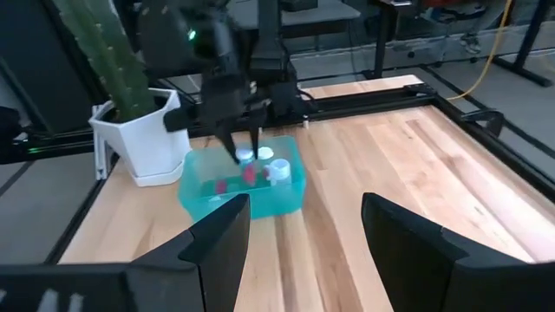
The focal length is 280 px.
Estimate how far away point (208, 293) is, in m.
0.06
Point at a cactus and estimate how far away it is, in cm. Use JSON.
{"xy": [89, 16], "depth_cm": 38.0}
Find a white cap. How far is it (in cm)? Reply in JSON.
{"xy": [264, 151], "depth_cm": 46.6}
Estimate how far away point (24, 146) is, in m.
0.62
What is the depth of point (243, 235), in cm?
9.3
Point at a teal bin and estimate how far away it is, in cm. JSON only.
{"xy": [211, 167], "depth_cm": 48.1}
